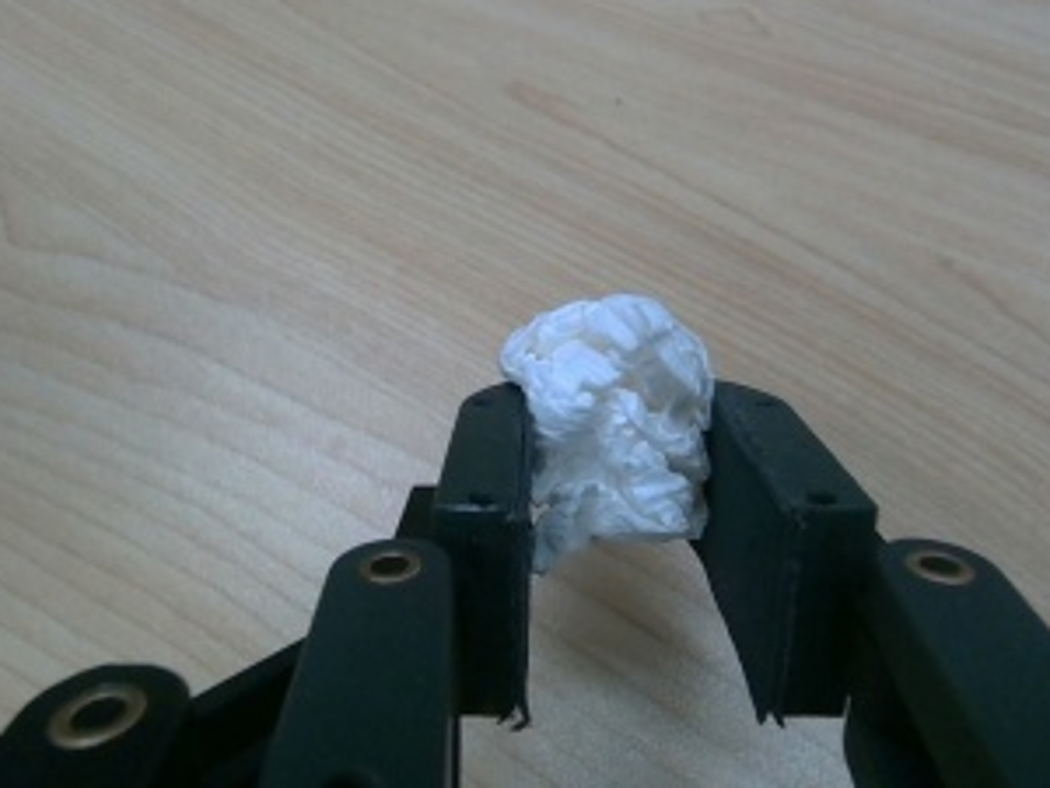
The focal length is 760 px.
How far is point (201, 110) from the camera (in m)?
0.199
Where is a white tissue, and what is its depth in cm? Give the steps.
Location: (607, 362)
Opposite edges: (595, 302), (635, 537)
Span in pixels = sqrt((635 - 595)^2 + (537 - 302)^2) = 238 px
True span: about 3.1 cm
Depth = focal length * true span / span in pixels = 760 * 3.1 / 238 = 9.9 cm
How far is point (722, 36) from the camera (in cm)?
20.8
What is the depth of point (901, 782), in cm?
6.6
